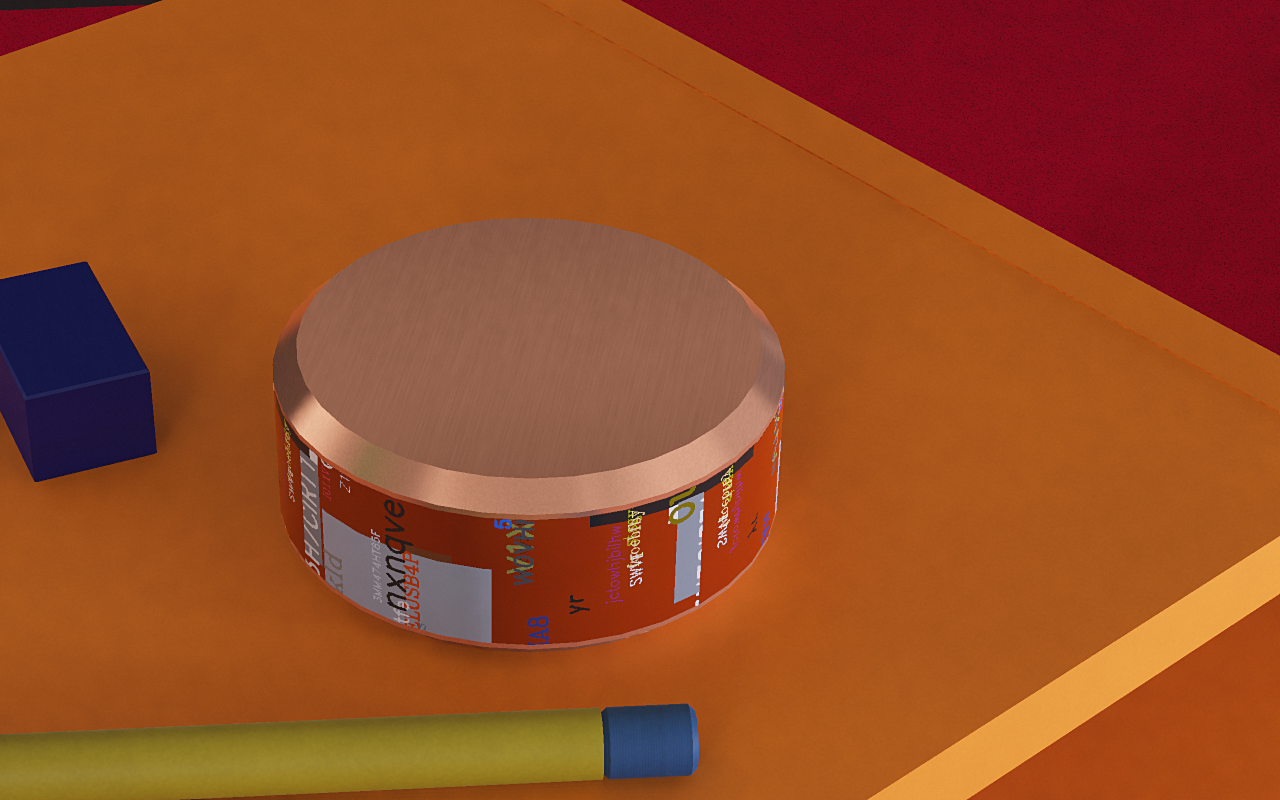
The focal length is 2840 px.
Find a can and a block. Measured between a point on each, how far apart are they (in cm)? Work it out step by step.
Can: at (528, 433), depth: about 44.8 cm
Block: at (70, 375), depth: about 48.7 cm
Gap in the image plane: about 8.1 cm
Depth gap = 48.7 - 44.8 = 3.9 cm
Straight-line distance = sqrt(gap in the image plane^2 + depth gap^2) = sqrt(8.1^2 + 3.9^2) = 9.0 cm
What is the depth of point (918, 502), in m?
0.494
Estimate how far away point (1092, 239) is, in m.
2.631
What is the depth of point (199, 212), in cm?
56.7
